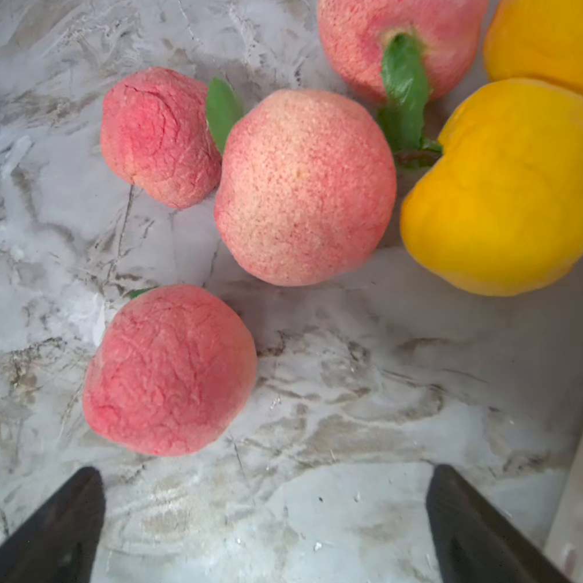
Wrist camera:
Question: If you guide a person sharing the camera's view toward the green leaf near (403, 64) by clock directions, with 12 straight ahead, is it closer to 3 o'clock or 9 o'clock?
Answer: 3 o'clock.

Question: Turn this picture through a half turn: is the green leaf then on the left or right of it?
Answer: Left.

